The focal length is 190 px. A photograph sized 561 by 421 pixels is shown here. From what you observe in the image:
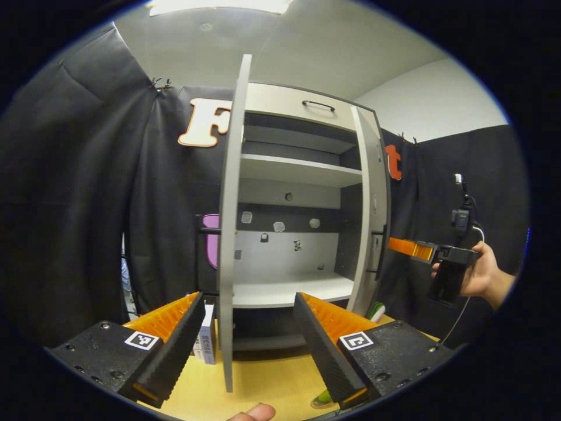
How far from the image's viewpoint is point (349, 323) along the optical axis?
0.093 metres

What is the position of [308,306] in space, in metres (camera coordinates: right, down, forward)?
(0.024, 0.082, 0.124)

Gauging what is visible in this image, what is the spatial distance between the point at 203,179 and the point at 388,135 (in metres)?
0.987

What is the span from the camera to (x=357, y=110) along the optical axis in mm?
412

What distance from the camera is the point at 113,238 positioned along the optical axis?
447mm

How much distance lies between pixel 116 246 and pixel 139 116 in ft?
1.994

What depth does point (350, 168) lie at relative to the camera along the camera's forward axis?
0.736 metres

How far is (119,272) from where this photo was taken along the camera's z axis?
1.516 ft

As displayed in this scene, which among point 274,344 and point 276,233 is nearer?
point 274,344

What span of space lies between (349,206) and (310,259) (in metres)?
0.303

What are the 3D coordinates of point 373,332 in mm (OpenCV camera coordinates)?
(53, 72, 70)

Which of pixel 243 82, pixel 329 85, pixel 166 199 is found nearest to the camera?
pixel 243 82

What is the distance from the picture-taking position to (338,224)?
2.655 feet

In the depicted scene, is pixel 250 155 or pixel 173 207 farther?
pixel 173 207

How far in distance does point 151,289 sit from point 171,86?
1137 millimetres

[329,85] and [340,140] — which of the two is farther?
[329,85]

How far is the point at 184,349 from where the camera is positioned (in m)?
0.070

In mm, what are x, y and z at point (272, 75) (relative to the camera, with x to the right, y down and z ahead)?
(-8, -1417, 1298)

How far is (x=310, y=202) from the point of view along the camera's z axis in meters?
0.774

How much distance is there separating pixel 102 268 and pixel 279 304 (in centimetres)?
58.8

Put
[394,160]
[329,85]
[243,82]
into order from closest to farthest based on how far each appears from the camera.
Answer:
[243,82] < [394,160] < [329,85]

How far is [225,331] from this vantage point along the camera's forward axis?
17.8cm

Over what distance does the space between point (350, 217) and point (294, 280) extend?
0.362 metres
